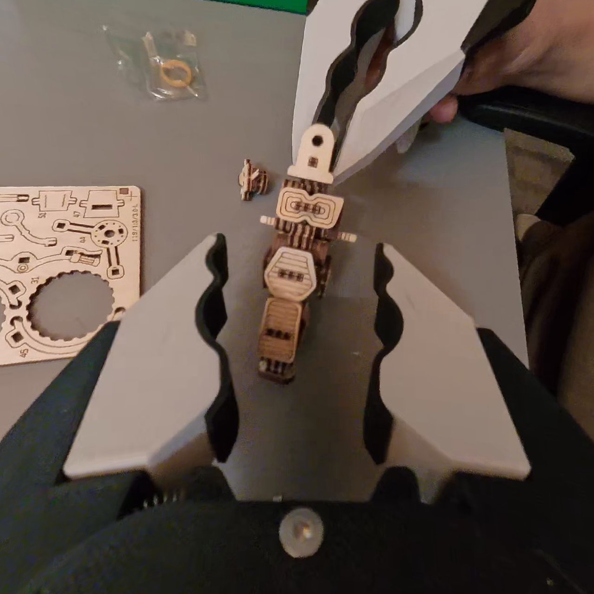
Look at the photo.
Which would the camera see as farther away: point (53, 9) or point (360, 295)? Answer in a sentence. Of point (53, 9) and point (360, 295), the one sitting further away is point (53, 9).
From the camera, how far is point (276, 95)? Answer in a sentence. Seen from the camera, point (276, 95) lies at a depth of 10.0 inches.
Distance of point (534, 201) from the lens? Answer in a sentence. In camera coordinates, point (534, 201) has a depth of 52.2 inches.
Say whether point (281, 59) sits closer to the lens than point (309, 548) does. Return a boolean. False
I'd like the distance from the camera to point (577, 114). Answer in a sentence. The depth of point (577, 114) is 10.0 inches.
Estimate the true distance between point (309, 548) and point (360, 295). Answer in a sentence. The Euclidean distance from point (309, 548) to point (360, 295) measures 6.0 inches.
